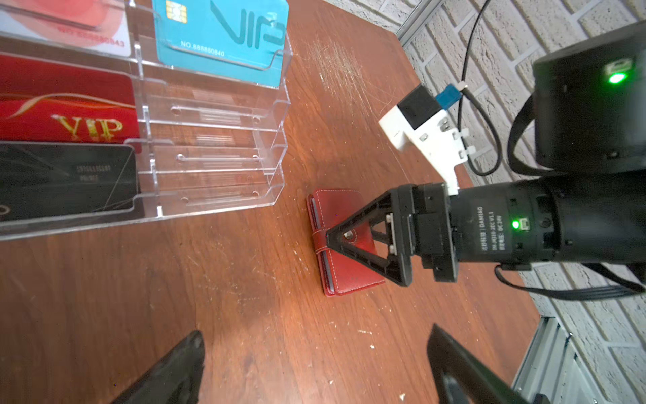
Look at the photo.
How far does the teal card at pixel 224,31 sit from the red card at pixel 70,104?

approximately 0.100 metres

What depth would a depth sensor at the camera report for the black card at pixel 66,182?

approximately 0.132 metres

Is the red card at pixel 70,104 or is the teal card at pixel 224,31 the farther one from the camera?

the teal card

